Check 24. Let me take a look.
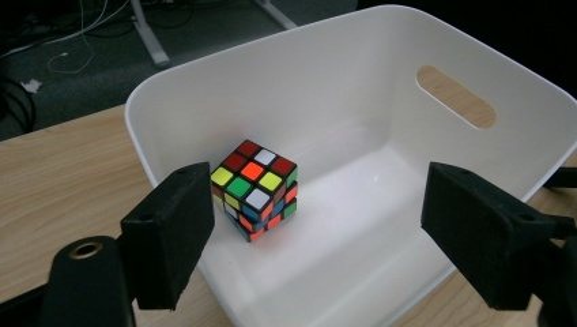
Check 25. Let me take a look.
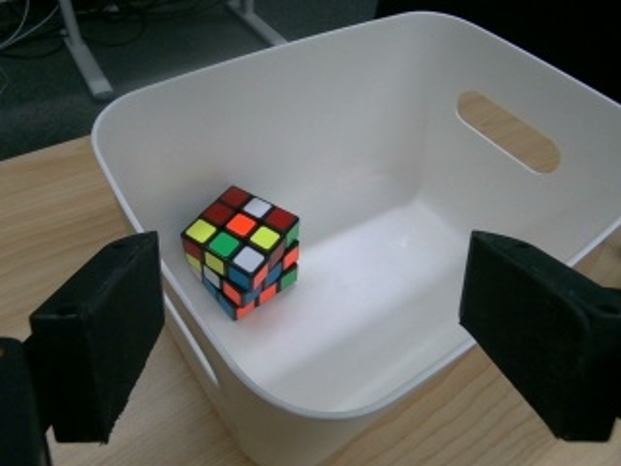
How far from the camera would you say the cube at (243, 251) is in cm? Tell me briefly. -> Close to 25.6 cm.
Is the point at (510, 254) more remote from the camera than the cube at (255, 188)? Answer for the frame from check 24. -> Nope
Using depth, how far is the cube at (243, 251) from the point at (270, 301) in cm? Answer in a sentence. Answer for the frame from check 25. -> My estimate is 6.2 cm.
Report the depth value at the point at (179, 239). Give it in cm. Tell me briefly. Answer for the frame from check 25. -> Maybe 28.8 cm.
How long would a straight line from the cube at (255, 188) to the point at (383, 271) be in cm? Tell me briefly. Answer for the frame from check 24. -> approx 13.9 cm
